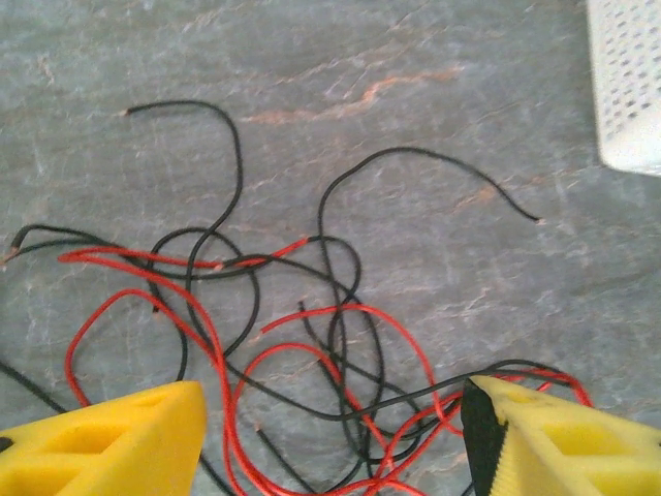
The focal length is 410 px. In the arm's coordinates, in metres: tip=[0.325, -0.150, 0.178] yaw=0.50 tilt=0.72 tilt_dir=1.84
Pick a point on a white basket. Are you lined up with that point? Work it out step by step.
White basket: pixel (625, 26)
Spot straight below the gripper: (283, 368)
Error right in the picture: about 0.232 m
Error up in the picture: about 0.227 m
Picture right, in the arm's axes = (cos(yaw), sin(yaw)) = (cos(0.50), sin(0.50)) = (0.878, 0.479)
Picture up, in the arm's axes = (-sin(yaw), cos(yaw)) = (-0.479, 0.878)
Move = error right * picture right + error up * picture up = 0.232 * (0.878, 0.479) + 0.227 * (-0.479, 0.878) = (0.095, 0.310) m
Goal = tip + move = (0.325, -0.150) + (0.095, 0.310) = (0.420, 0.160) m
Distance to move = sqrt(0.095^2 + 0.310^2) = 0.324 m
Lined up (within 0.02 m)? 0.324 >= 0.02, so no
